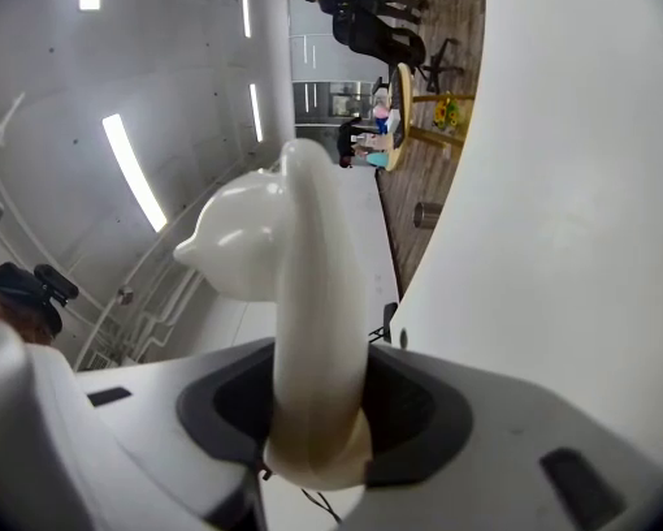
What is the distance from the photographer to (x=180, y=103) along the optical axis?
6.765 feet

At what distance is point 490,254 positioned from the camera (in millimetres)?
227

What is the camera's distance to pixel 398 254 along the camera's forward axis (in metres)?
3.035

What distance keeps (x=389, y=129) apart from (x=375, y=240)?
270.1cm

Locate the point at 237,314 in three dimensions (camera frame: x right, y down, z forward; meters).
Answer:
(-1.256, 0.679, 2.458)

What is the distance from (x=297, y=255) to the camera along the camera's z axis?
0.070 metres

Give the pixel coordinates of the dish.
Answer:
(241, 238)

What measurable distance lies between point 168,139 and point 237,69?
8.872ft

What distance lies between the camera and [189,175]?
112.22 inches

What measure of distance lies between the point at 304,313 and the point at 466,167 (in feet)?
1.157

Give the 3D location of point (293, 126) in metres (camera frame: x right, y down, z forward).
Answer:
(-1.000, -3.623, 4.290)

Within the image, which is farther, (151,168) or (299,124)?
(299,124)

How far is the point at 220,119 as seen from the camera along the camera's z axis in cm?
315.3

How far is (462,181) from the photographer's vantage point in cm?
28.1

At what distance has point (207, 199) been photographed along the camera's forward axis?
10.824 ft

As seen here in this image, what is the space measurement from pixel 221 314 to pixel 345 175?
437.5 centimetres

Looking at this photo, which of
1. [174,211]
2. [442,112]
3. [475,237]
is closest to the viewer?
[475,237]

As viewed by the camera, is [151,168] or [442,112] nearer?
[442,112]
